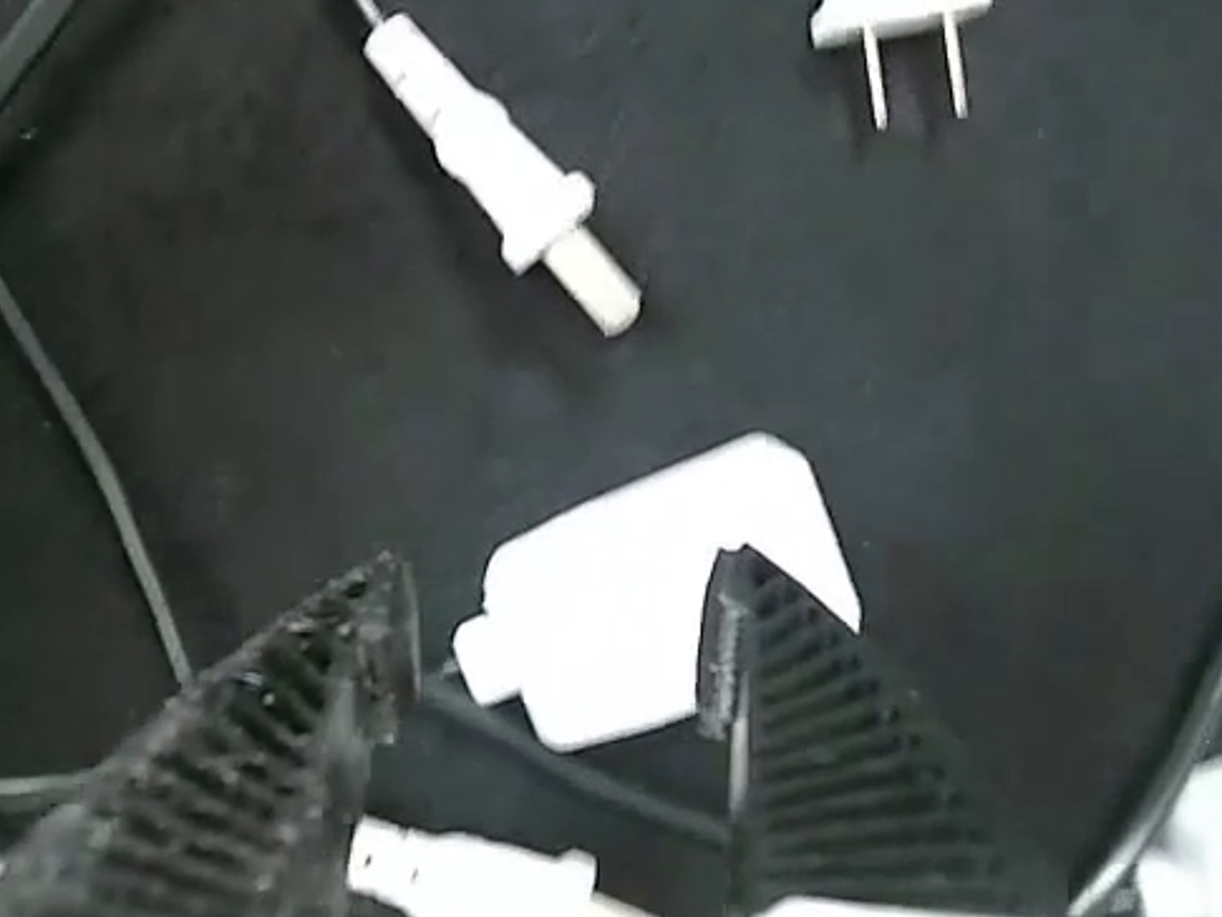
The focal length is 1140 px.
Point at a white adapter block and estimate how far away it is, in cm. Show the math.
Position in the image: (651, 593)
Edges: (464, 683), (832, 525)
Apparent size = √((832 − 464)² + (683 − 525)²) = 400 px
Real size ≈ 6.1 cm
Distance = focal length × real size ÷ apparent size = 1140 × 6.1 ÷ 400 = 17.4 cm
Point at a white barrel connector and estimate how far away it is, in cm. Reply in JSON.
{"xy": [487, 170], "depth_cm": 15.8}
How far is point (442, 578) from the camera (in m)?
0.178
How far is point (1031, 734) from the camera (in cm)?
19.2
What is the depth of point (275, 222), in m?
0.172
